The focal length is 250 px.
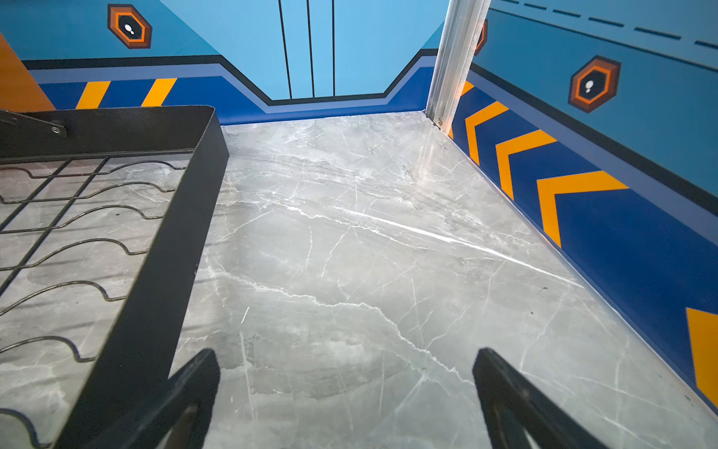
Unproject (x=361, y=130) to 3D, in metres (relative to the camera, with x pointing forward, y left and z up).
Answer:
(0.385, -0.016, 0.125)

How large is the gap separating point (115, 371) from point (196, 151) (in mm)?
148

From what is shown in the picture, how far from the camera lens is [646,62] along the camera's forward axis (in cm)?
21.0

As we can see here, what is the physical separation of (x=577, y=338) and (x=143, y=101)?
56.1 cm

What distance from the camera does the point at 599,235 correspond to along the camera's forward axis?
10.21 inches

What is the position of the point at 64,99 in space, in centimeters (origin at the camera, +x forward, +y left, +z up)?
(34.7, 39.4, 15.2)

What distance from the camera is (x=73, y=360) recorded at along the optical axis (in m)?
0.160

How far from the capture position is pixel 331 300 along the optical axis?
19.7 cm

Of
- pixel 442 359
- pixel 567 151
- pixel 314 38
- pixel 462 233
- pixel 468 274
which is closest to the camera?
pixel 442 359

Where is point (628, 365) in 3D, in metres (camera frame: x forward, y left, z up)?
(0.173, -0.191, -0.095)

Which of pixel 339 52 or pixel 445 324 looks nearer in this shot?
pixel 445 324

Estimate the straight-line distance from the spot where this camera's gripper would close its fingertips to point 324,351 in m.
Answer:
0.087

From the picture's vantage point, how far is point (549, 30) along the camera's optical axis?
0.280 m

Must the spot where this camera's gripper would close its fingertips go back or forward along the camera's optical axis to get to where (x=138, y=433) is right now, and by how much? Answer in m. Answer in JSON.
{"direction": "back", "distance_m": 0.037}

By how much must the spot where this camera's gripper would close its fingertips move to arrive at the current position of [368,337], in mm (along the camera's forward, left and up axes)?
(85, -14, -30)

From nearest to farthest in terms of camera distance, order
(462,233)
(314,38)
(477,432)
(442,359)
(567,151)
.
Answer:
(477,432) < (442,359) < (462,233) < (567,151) < (314,38)

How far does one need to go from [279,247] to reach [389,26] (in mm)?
356

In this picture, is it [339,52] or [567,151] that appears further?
[339,52]

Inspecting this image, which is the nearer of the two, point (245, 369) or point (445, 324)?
point (245, 369)

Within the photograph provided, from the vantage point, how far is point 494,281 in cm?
21.4

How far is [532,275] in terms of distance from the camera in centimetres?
21.9

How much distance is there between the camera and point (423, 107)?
19.06 inches

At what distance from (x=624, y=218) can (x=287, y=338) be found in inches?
12.53

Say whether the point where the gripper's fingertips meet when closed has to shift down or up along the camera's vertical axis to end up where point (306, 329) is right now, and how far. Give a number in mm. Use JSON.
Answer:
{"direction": "down", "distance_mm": 25}

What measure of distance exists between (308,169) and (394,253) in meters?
0.150

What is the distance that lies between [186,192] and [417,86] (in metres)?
0.416

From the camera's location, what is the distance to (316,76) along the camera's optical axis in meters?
0.404
